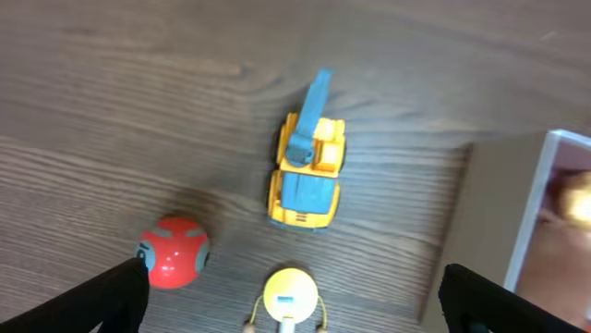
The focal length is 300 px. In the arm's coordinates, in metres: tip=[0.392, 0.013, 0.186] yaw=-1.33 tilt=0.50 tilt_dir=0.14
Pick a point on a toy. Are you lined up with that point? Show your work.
Toy: pixel (305, 188)
Where the gripper would land: (285, 217)
Error right in the picture ≈ 0.013 m
Error up in the picture ≈ 0.025 m
Picture right, in the arm's axes = (cos(yaw), sin(yaw)) = (cos(-1.33), sin(-1.33)) = (0.238, -0.971)
Picture up, in the arm's axes = (-sin(yaw), cos(yaw)) = (0.971, 0.238)
Move = error right · picture right + error up · picture up = 0.013 · (0.238, -0.971) + 0.025 · (0.971, 0.238) = (0.027, -0.007) m
Goal = tip + move = (0.392, 0.013) + (0.027, -0.007) = (0.419, 0.006) m
Length of the move = √(0.027² + (-0.007)²) = 0.028 m
Lined up (within 0.02 m)? 0.028 ≥ 0.02, so no
